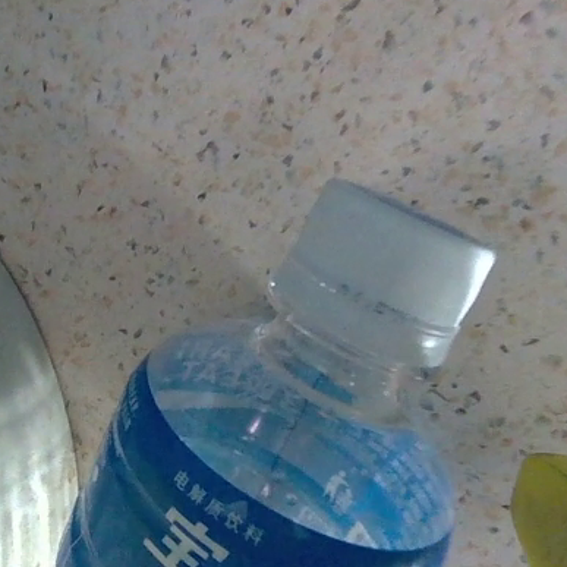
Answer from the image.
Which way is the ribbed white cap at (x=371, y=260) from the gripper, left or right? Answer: Right.
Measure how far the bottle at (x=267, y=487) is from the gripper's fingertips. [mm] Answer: ~15 mm.
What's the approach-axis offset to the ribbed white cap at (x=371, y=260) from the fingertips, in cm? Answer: ~0.7 cm.
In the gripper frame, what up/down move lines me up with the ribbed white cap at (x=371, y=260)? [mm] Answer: Up by 37 mm.
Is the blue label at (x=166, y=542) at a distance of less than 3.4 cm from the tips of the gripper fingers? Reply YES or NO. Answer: YES.
